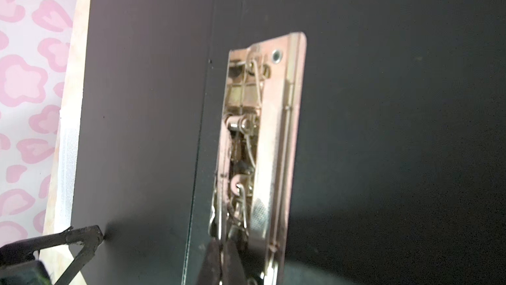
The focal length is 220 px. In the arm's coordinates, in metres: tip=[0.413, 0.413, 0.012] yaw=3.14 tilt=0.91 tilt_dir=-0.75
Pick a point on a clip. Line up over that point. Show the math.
Clip: at (278, 135)
Going straight down, the gripper lands at: (217, 254)
Error right in the picture: about 0.029 m
Error up in the picture: about 0.046 m
Picture right, in the arm's axes = (cos(yaw), sin(yaw)) = (cos(3.14), sin(3.14)) = (-1.000, 0.002)
Picture up, in the arm's axes = (-sin(yaw), cos(yaw)) = (-0.002, -1.000)
Move = error right * picture right + error up * picture up = 0.029 * (-1.000, 0.002) + 0.046 * (-0.002, -1.000) = (-0.029, -0.046) m
Goal = tip + move = (0.413, 0.413) + (-0.029, -0.046) = (0.384, 0.367) m
Length of the move = sqrt((-0.029)^2 + (-0.046)^2) = 0.054 m
Lined up already (within 0.02 m)? 0.054 >= 0.02, so no
